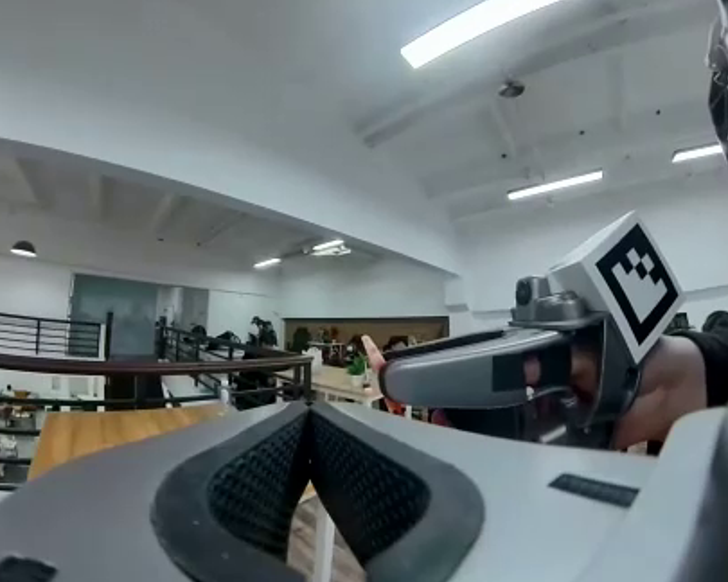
Q: what depth is the spot at pixel <159, 128> at
I need it in metres. Reply in plain English.
A: Its depth is about 1.23 m.
Q: Depth of the spot at pixel <383, 69> from the viewer, in metres? Reply in plain English.
A: The depth is 2.09 m.
Q: In this picture, how far from the camera is the spot at pixel <347, 313>, in metres? Reply in plain English.
A: It's 6.18 m away.
Q: Say how far the spot at pixel <541, 202> is from the spot at pixel <128, 211>. I need it in metres. Reply in plain English.
A: Roughly 7.77 m.
Q: Tell me which of the spot at pixel <488, 241> and the spot at pixel <380, 40> sits nearer to the lens. Reply in plain English.
A: The spot at pixel <380, 40> is closer.
Q: The spot at pixel <159, 128> from the spot at pixel <380, 40>, distance, in metres? Reply in plain English.
A: Roughly 1.91 m.
Q: The spot at pixel <541, 202> — depth, in metres? Reply in plain English.
A: I'd estimate 4.10 m.
